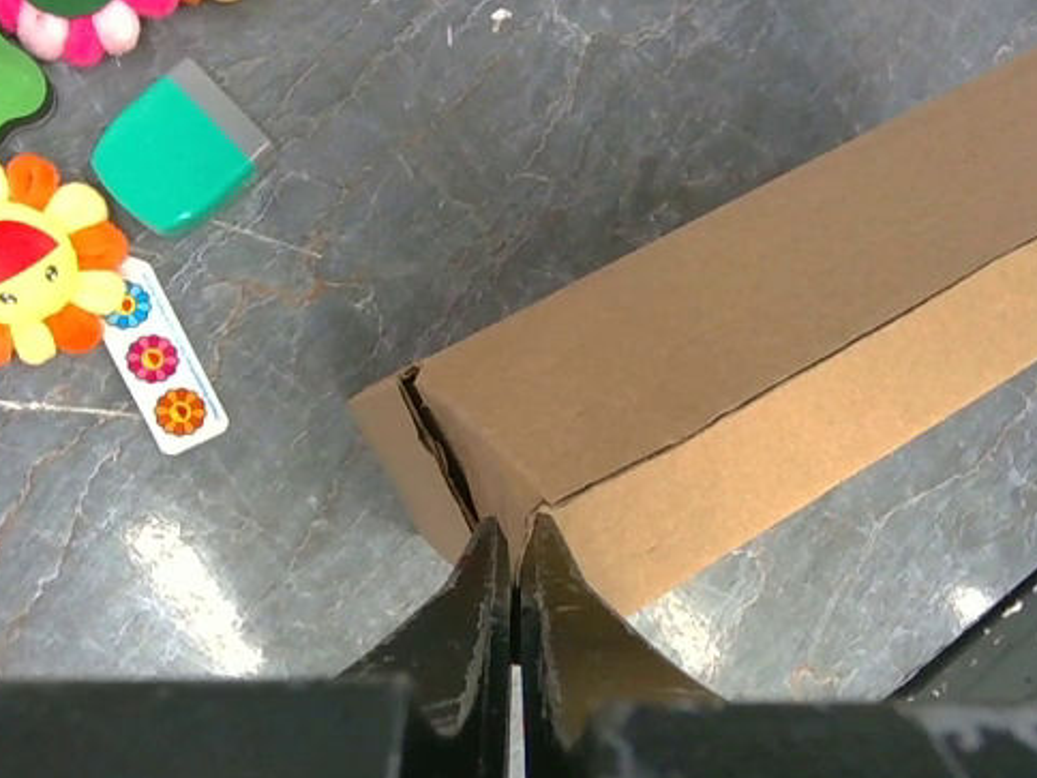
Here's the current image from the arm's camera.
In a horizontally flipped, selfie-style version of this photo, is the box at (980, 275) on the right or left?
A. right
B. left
B.
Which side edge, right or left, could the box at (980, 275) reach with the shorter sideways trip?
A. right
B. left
A.
